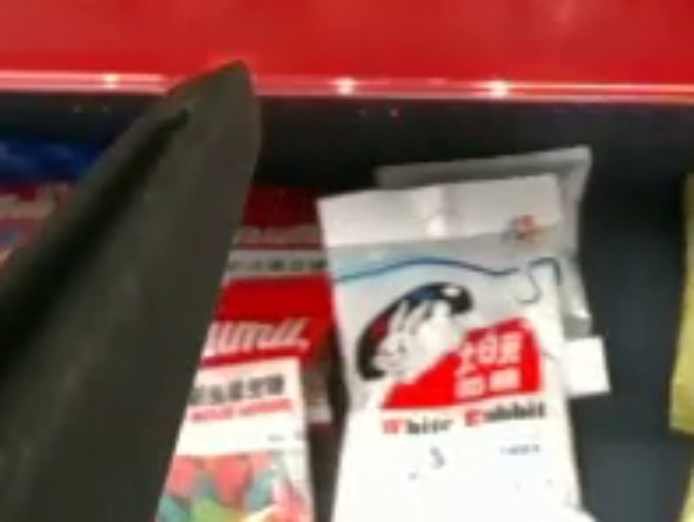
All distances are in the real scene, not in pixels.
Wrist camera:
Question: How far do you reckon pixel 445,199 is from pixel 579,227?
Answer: 11 cm

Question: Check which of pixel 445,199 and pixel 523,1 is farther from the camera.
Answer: pixel 445,199

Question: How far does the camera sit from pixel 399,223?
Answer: 66 cm

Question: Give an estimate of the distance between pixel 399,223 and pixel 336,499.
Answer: 15 cm

